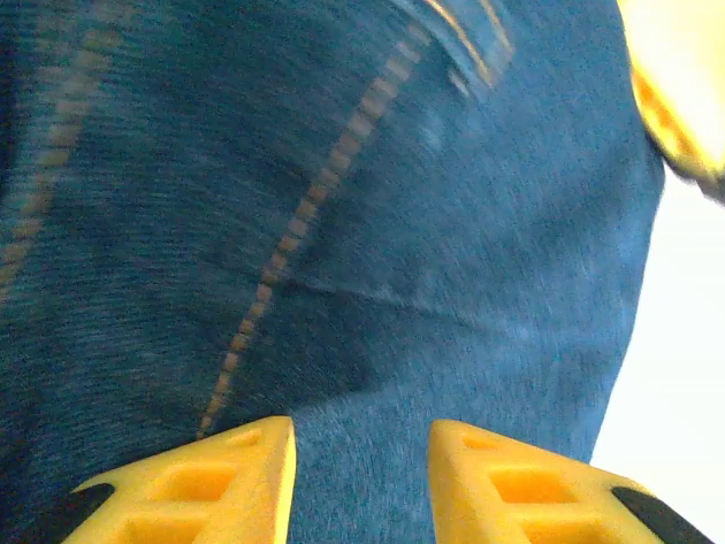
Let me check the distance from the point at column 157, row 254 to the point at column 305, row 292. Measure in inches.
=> around 1.2 in
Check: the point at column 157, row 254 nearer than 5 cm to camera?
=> no
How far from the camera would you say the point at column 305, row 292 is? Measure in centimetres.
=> around 9.8 cm
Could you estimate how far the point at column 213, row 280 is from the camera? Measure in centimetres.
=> around 8.8 cm
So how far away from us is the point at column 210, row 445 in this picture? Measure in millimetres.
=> around 76 mm
